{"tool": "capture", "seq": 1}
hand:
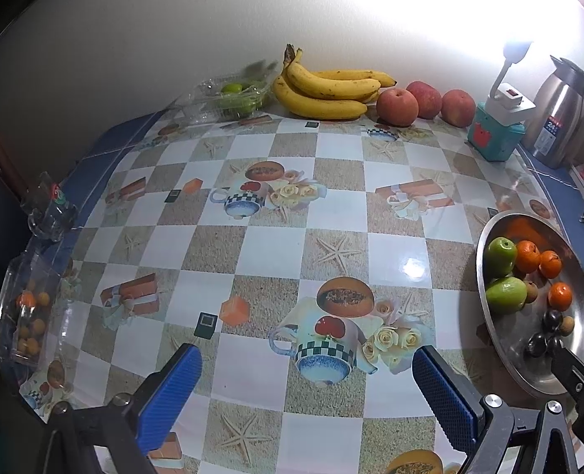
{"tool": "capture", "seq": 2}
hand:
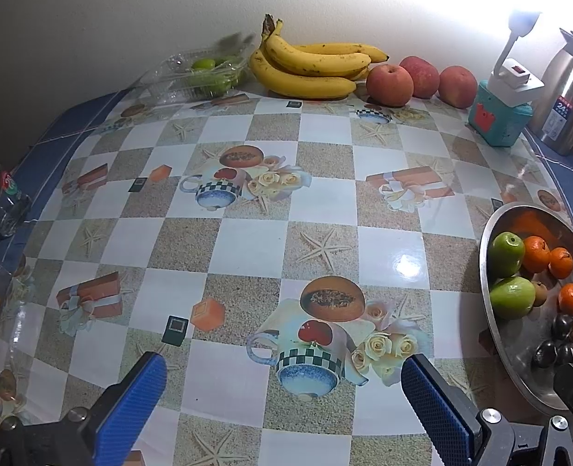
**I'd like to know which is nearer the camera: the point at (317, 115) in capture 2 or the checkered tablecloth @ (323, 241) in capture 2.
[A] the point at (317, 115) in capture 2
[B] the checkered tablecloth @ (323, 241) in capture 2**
B

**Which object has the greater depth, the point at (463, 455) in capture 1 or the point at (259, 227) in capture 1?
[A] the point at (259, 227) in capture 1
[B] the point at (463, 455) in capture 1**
A

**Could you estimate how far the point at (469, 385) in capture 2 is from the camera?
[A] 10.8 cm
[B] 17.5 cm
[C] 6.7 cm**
B

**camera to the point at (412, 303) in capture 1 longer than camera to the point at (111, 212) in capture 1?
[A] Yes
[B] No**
B

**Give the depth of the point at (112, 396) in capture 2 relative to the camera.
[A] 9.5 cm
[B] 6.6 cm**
B

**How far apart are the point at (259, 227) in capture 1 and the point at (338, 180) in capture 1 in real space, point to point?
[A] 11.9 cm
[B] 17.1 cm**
A

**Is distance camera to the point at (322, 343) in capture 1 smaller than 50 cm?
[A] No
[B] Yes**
B

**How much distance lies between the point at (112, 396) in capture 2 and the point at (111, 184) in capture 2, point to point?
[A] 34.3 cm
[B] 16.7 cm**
A

